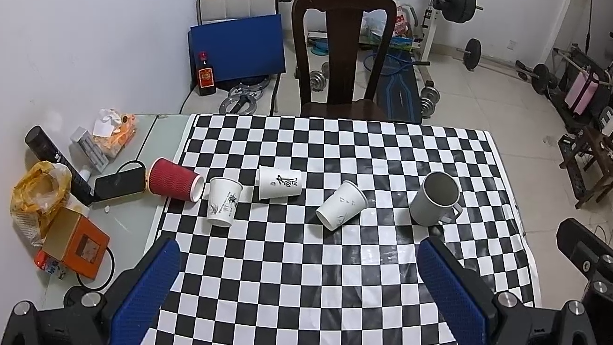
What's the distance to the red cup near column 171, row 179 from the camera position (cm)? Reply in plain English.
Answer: From where the picture was taken, the red cup near column 171, row 179 is about 55.7 cm away.
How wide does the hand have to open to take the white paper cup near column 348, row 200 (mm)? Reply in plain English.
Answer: The white paper cup near column 348, row 200 has a width of 59 mm.
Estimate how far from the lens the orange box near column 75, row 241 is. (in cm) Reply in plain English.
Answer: The distance between the lens and the orange box near column 75, row 241 is 41.7 cm.
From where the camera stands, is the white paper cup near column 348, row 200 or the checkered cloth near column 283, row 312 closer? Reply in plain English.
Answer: Comparing the white paper cup near column 348, row 200 with the checkered cloth near column 283, row 312, the nearer to the camera is the checkered cloth.
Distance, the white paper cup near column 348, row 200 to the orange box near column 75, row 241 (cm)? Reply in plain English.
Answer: Straight-line distance, the white paper cup near column 348, row 200 to the orange box near column 75, row 241: 54.9 cm.
